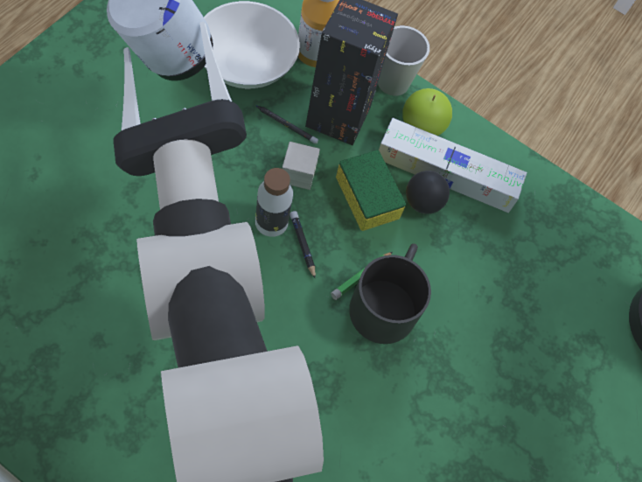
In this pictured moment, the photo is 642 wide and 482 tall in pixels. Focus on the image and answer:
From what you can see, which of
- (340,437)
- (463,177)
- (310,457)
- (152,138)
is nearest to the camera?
(310,457)

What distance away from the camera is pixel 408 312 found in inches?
37.95

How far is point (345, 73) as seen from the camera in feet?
3.09

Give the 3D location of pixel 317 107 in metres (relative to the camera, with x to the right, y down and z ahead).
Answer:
(-0.005, -0.176, 1.020)

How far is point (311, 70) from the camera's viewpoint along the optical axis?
1113 millimetres

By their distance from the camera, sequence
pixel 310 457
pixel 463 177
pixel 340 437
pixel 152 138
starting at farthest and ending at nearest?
pixel 463 177, pixel 340 437, pixel 152 138, pixel 310 457

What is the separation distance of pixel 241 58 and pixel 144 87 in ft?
0.47

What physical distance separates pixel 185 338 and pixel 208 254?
3.85 inches

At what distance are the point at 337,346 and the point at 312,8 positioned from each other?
446 mm

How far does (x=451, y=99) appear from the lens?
111.9 centimetres

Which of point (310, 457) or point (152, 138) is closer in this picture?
point (310, 457)

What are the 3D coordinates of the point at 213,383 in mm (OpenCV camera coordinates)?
(-78, 104, 567)

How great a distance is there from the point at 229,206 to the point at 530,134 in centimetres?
136.5

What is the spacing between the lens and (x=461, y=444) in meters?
0.91

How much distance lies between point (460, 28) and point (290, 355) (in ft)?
6.20

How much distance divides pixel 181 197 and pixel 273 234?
0.800 ft

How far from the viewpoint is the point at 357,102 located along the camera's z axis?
0.98 m

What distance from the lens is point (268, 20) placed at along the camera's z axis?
1.10 m

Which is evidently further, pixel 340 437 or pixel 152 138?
pixel 340 437

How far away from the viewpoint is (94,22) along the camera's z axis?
43.49 inches

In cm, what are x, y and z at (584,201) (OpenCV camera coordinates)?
(36.3, -5.4, 107.0)

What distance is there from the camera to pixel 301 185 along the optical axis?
1022mm

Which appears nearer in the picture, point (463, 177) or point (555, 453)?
point (555, 453)
